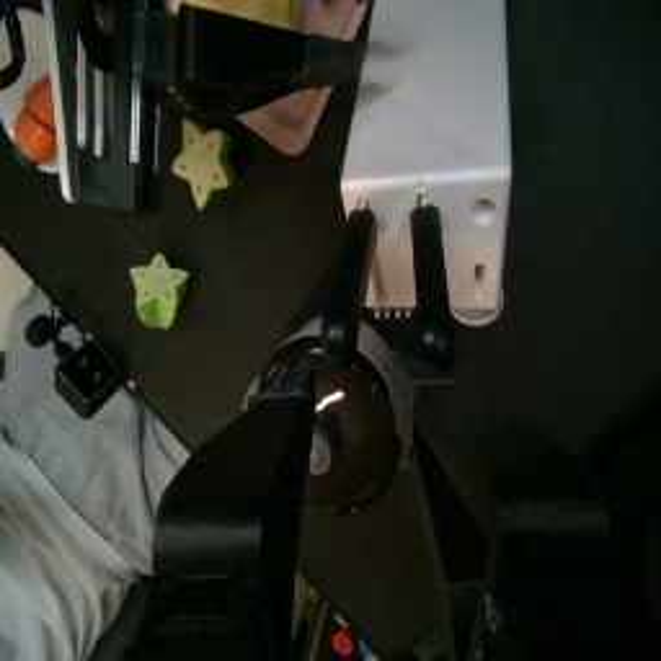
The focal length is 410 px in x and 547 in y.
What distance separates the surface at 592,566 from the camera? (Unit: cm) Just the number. 7.1
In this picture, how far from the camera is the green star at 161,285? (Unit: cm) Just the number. 34.7
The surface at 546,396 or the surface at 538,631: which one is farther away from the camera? surface at 546,396
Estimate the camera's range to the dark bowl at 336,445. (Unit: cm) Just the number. 28.5
